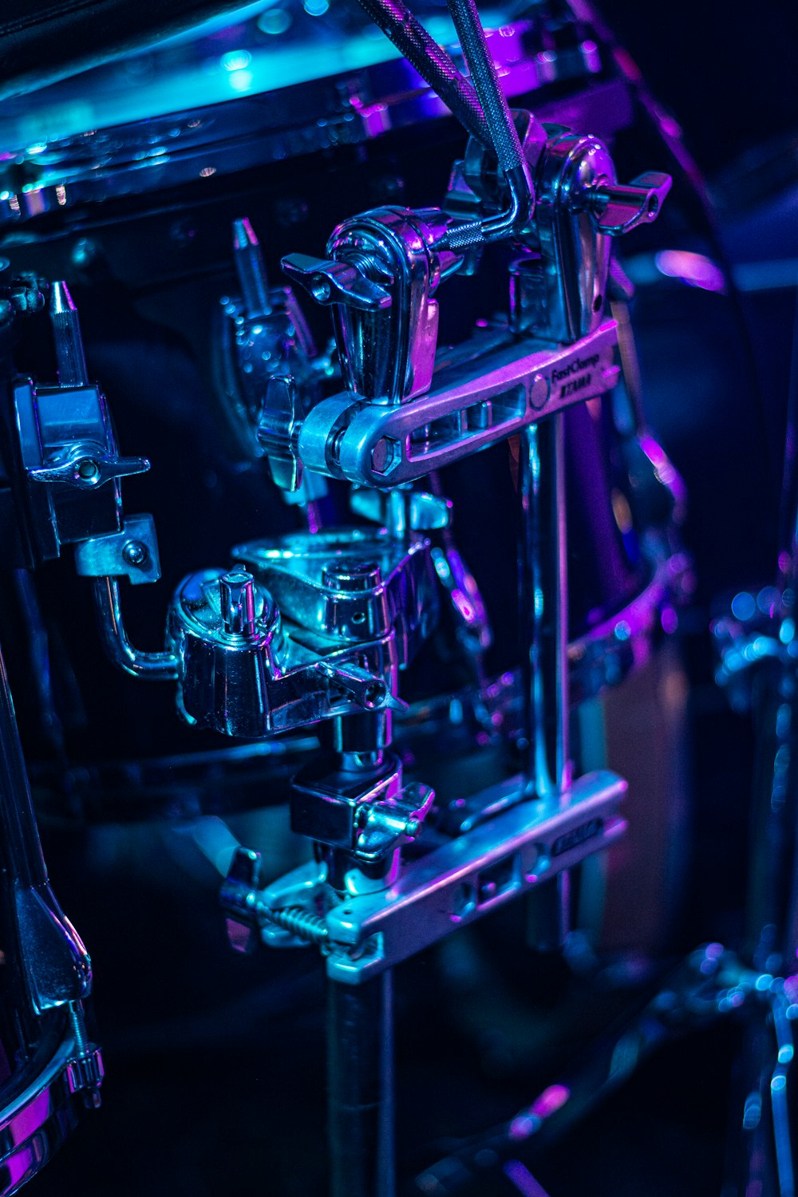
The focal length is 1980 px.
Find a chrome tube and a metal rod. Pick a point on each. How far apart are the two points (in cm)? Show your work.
Chrome tube: pixel (121, 639), depth ≈ 89.1 cm
Metal rod: pixel (543, 648), depth ≈ 98.3 cm
Offset across the image ≈ 19.7 cm
Depth offset = 98.3 − 89.1 = 9.2 cm
Straight-line distance = √(offset across the image² + depth offset²) = √(19.7² + 9.2²) = 21.7 cm
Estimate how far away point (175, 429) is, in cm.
91.7
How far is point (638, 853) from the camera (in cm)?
115.0
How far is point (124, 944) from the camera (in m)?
1.005
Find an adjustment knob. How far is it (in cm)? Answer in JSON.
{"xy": [337, 282], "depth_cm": 81.7}
